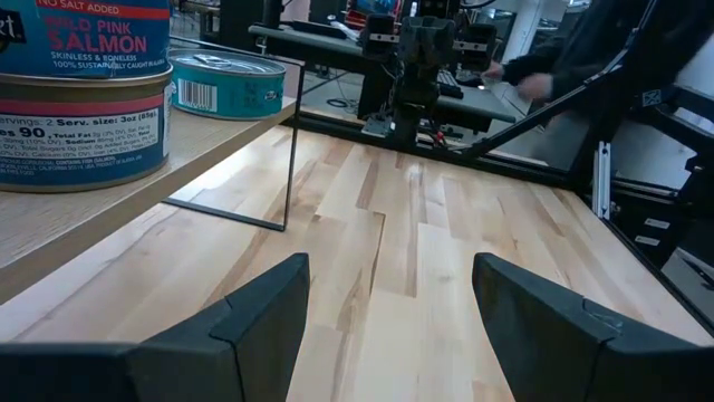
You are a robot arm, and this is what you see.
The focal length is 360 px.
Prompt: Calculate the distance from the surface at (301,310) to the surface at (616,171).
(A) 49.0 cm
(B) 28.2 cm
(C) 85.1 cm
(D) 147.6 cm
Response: (C) 85.1 cm

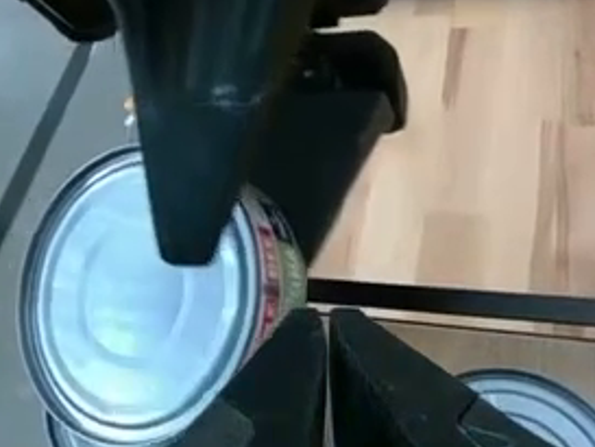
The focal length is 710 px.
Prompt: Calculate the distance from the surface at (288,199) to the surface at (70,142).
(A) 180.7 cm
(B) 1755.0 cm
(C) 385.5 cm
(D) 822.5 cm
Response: (A) 180.7 cm

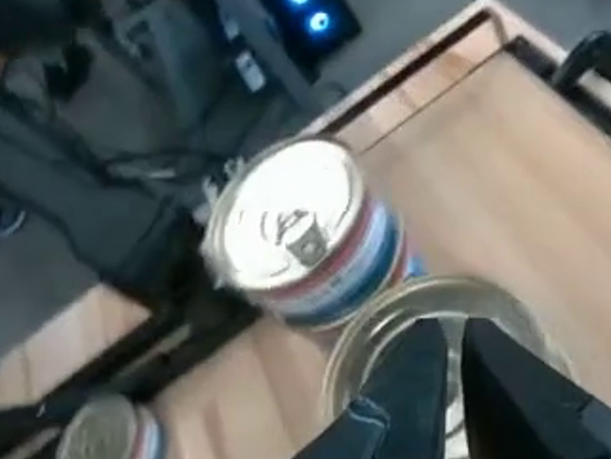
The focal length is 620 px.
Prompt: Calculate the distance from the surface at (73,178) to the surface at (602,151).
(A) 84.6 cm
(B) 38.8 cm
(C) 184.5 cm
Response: (B) 38.8 cm

